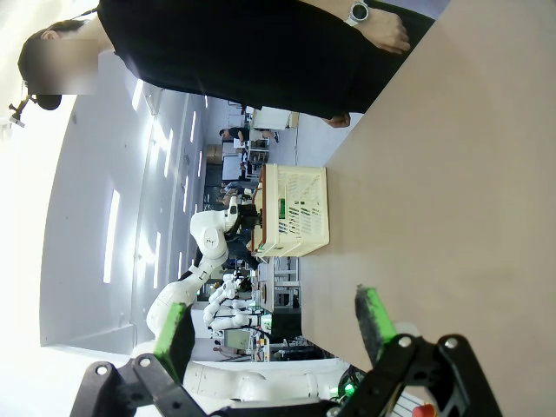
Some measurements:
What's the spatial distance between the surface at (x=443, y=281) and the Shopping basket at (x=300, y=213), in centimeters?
50.6 cm
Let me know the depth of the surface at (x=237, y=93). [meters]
0.659 m
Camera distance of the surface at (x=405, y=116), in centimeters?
49.8 cm
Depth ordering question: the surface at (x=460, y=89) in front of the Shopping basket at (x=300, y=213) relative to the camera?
yes
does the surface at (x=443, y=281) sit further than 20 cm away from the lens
yes
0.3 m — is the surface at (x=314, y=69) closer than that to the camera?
no
